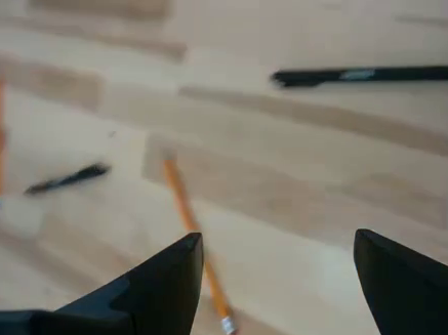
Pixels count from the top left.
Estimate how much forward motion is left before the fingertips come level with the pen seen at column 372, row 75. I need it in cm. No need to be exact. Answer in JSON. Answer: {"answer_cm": 16}
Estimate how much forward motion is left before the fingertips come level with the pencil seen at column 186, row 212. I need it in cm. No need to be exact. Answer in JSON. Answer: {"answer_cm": 20}
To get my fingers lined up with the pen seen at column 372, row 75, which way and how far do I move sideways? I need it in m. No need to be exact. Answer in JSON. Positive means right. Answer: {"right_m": 0.08}
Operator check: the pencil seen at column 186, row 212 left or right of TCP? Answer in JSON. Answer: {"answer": "left"}
